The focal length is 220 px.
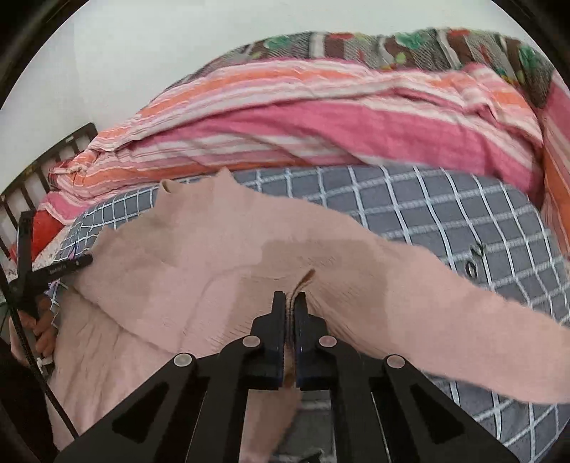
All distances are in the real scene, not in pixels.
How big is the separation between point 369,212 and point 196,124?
31.2cm

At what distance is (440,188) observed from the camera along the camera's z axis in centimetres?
21.7

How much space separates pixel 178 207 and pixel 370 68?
40.9cm

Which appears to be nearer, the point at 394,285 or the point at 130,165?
the point at 394,285

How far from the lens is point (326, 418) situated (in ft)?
0.337

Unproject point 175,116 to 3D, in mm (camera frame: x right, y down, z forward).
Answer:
(-207, -228, 311)

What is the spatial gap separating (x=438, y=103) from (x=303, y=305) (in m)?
0.318

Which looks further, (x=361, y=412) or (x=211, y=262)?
(x=211, y=262)

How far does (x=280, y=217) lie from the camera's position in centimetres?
25.2

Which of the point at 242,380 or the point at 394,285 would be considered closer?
the point at 242,380

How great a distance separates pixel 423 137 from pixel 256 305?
288 millimetres

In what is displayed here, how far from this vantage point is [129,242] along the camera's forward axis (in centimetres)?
23.9

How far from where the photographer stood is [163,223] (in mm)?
278

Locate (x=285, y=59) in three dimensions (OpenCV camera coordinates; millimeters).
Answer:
(-8, -337, 301)

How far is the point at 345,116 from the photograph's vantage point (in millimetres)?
254

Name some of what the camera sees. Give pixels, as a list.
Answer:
- sweater (200,256)
- floral blanket (392,46)
- dark headboard (53,160)

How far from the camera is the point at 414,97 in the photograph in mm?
223

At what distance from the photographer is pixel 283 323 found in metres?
0.092
